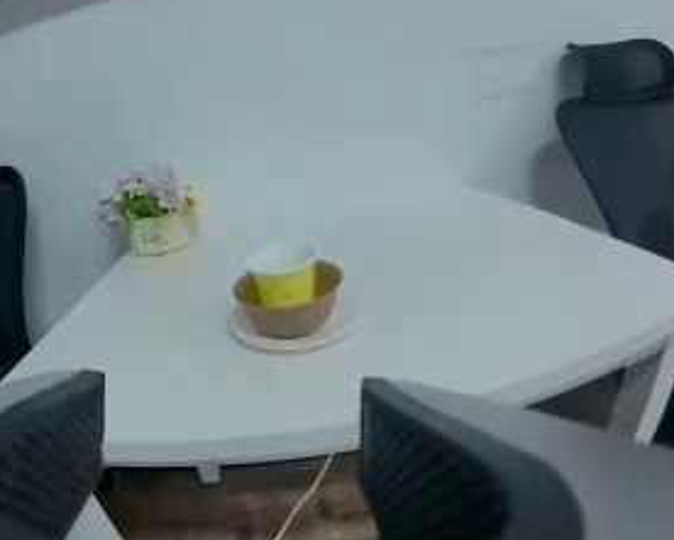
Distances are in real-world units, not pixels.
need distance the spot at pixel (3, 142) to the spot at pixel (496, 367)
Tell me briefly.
About 102.7 centimetres, straight-line.

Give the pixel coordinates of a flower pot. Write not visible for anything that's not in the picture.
(155, 228)

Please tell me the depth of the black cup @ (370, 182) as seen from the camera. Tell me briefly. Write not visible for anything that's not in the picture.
not visible

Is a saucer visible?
yes

